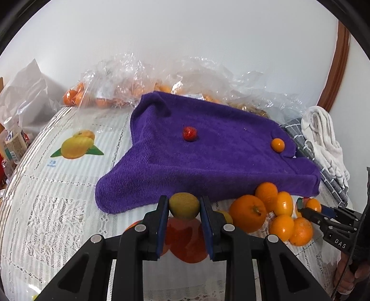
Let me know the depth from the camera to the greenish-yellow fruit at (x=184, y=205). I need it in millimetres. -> 106 millimetres
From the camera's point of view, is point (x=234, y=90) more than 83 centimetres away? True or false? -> False
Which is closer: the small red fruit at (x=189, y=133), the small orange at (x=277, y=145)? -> The small red fruit
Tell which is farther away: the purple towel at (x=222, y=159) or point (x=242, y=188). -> The purple towel at (x=222, y=159)
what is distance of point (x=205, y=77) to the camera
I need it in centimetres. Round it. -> 33 centimetres
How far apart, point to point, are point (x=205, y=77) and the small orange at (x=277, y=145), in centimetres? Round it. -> 23 centimetres
